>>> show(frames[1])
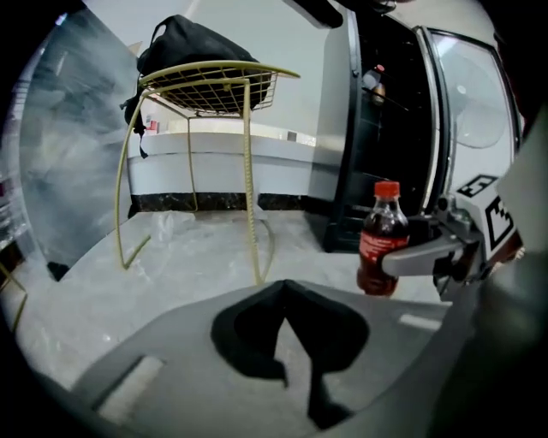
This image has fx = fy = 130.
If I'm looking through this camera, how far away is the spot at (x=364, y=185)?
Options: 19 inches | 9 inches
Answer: 19 inches
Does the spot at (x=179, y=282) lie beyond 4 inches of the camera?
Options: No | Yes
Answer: Yes
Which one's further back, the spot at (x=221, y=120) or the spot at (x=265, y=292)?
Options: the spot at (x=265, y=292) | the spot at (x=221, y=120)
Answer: the spot at (x=221, y=120)
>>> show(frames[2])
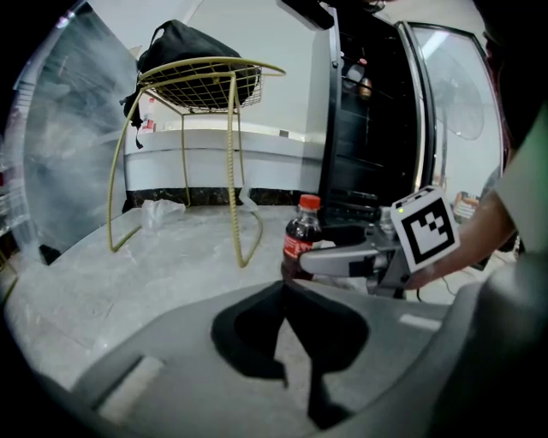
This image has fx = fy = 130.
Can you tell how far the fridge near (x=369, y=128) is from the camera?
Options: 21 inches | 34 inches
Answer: 21 inches
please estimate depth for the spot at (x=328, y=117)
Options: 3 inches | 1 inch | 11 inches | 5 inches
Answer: 11 inches
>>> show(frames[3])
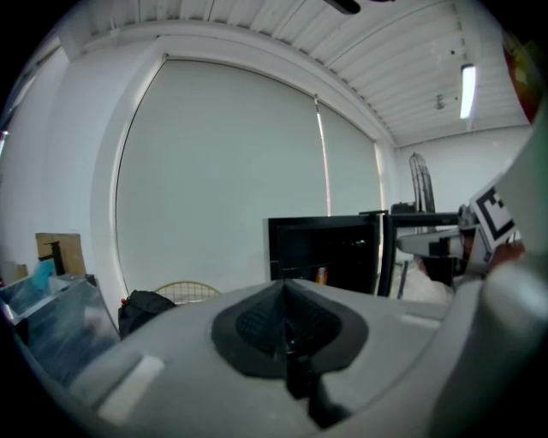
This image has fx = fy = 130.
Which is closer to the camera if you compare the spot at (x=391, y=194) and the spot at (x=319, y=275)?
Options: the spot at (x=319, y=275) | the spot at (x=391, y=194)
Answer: the spot at (x=319, y=275)
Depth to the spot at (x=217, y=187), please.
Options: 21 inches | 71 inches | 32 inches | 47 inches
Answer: 32 inches
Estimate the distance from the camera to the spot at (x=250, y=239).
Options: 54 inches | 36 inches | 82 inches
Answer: 36 inches
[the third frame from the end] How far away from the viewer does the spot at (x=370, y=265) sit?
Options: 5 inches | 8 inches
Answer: 5 inches
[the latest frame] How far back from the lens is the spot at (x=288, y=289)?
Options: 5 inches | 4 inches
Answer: 4 inches
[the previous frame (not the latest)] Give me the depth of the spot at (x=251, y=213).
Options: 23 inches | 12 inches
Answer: 23 inches
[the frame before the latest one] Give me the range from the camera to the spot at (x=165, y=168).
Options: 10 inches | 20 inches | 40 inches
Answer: 20 inches
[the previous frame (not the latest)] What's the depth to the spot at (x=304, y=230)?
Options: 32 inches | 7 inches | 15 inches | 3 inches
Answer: 7 inches
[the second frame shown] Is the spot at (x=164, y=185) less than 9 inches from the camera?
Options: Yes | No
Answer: No
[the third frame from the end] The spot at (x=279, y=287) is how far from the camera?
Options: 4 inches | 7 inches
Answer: 4 inches
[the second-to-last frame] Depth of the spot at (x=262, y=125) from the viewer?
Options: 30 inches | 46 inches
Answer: 30 inches
